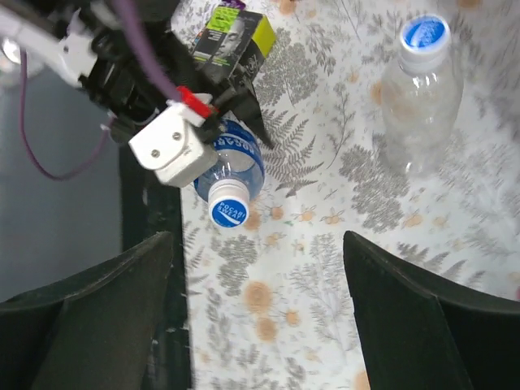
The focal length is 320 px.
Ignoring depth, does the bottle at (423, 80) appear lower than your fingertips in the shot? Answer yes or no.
No
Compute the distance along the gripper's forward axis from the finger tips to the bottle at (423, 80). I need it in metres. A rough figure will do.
0.14 metres
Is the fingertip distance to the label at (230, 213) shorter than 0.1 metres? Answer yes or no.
Yes
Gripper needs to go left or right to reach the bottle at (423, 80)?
Right
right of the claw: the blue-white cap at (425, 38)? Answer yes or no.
Yes
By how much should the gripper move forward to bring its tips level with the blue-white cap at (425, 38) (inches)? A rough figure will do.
5 inches
